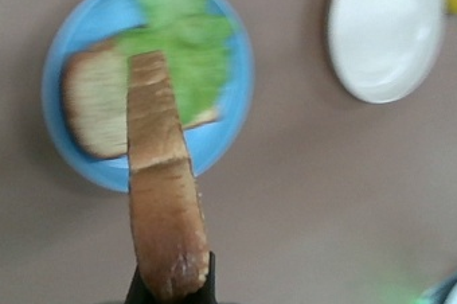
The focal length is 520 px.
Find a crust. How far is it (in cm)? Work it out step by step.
Location: (167, 211)
Opposite edges: (129, 183), (191, 171)
Span in the image = √((191 - 129)² + (183 - 171)²) = 63 px
Physical span ≈ 1.7 cm
Distance = focal length × physical span / span in the image = 520 × 1.7 / 63 = 14.0 cm
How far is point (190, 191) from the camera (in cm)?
14.1
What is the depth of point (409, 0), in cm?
67.0
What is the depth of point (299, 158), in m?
0.62
